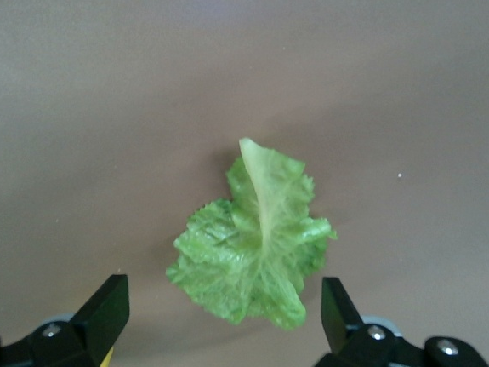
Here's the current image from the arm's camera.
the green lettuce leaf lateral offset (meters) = 0.012 to the right
